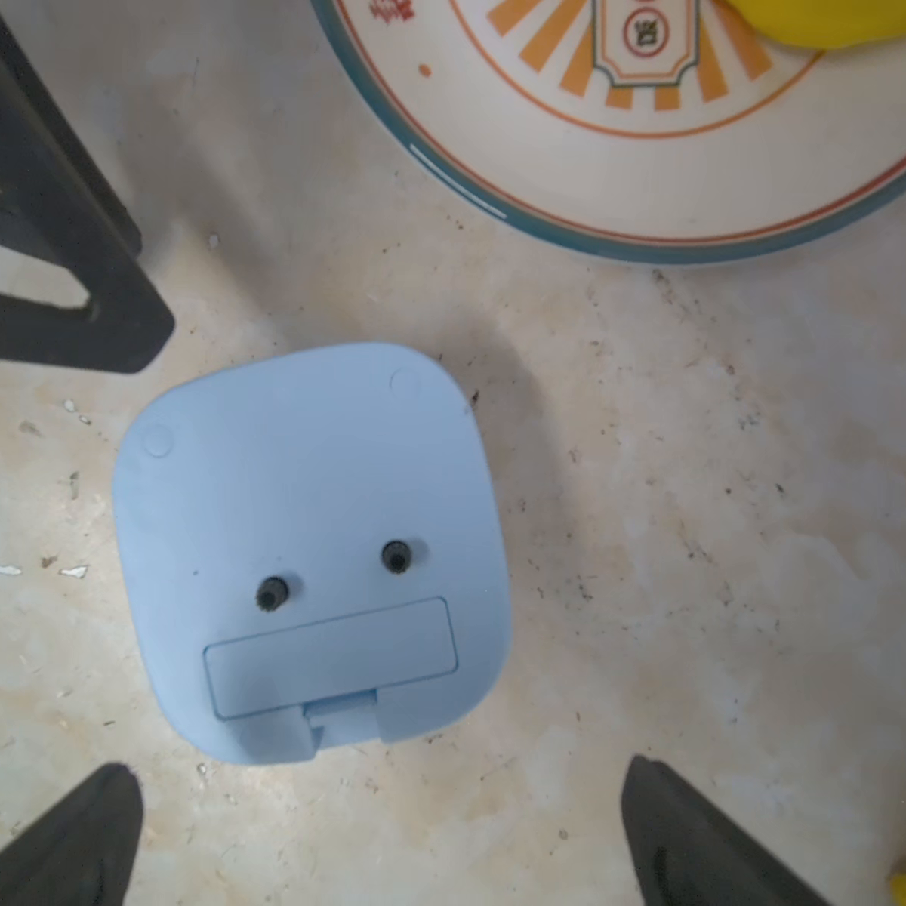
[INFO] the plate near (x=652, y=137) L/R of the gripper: right
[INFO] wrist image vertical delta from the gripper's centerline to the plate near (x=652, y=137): up 10 centimetres
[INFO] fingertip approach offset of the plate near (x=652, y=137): 10 centimetres
